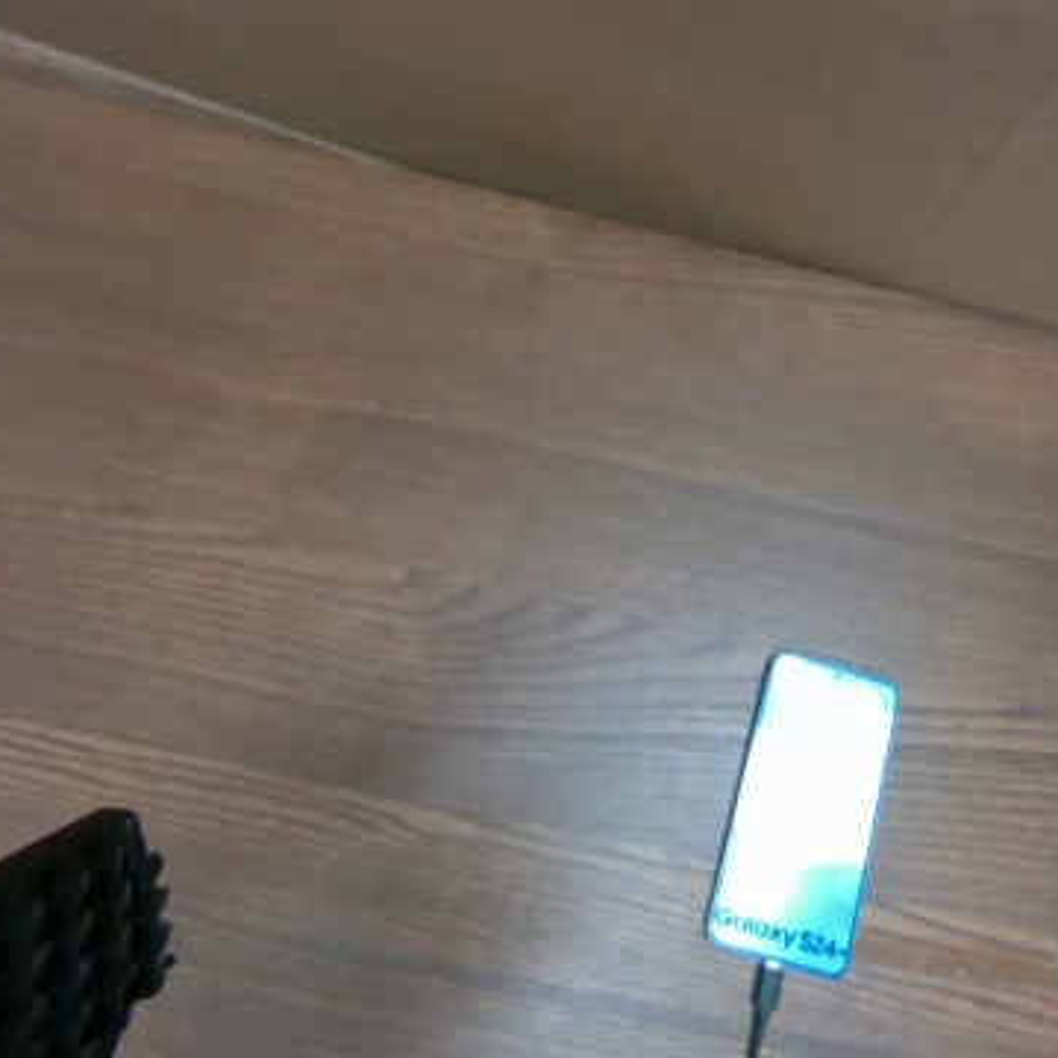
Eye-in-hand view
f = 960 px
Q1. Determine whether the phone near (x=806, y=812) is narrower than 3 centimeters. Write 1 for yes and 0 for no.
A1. 0

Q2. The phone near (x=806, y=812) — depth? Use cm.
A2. 50.9

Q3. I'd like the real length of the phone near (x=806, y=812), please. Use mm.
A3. 157

